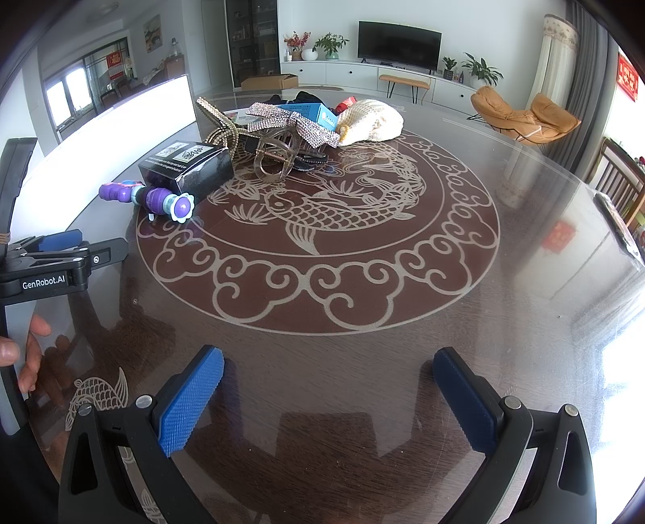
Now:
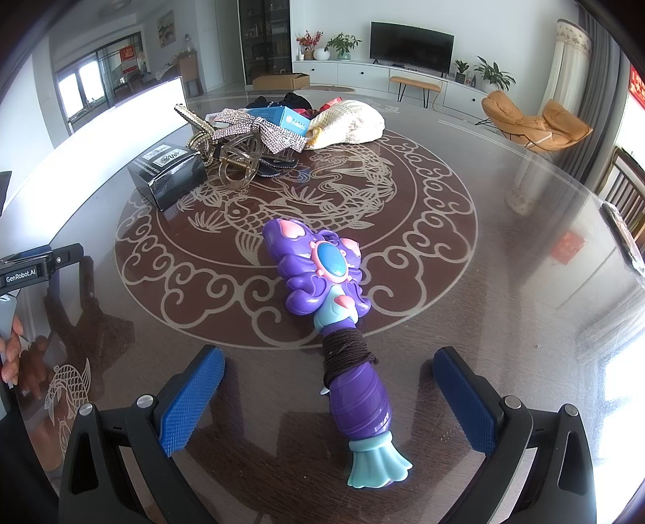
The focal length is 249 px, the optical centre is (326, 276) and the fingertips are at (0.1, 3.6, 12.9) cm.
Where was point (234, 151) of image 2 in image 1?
[274, 143]
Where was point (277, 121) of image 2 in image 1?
[313, 116]
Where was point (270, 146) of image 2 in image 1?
[309, 140]
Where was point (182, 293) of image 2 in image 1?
[236, 286]
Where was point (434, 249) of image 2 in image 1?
[469, 237]
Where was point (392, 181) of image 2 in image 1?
[420, 176]
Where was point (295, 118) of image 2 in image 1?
[328, 115]
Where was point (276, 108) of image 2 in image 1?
[310, 104]
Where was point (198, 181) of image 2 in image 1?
[226, 176]
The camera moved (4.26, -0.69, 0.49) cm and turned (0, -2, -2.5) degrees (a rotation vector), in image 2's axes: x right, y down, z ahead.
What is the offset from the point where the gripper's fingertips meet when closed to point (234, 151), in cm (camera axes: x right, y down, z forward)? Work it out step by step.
In image 1: (274, 143)
Lens distortion: too large to triangulate
Estimated depth: about 17.4 cm
Right of the camera: about -7.5 cm
Down from the camera: about -10.2 cm
From the fingertips = (right, down, depth) - fingertips = (-7.5, -10.2, 17.4) - (0.1, 3.6, 12.9) = (-7.6, -13.8, 4.5) cm
Between the fingers? no
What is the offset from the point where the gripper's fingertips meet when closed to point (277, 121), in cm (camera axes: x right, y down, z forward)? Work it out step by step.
In image 1: (313, 116)
Lens distortion: too large to triangulate
Estimated depth: about 18.2 cm
Right of the camera: about -4.3 cm
Down from the camera: about -13.5 cm
From the fingertips = (right, down, depth) - fingertips = (-4.3, -13.5, 18.2) - (0.1, 3.6, 12.9) = (-4.4, -17.1, 5.3) cm
Between the fingers? no
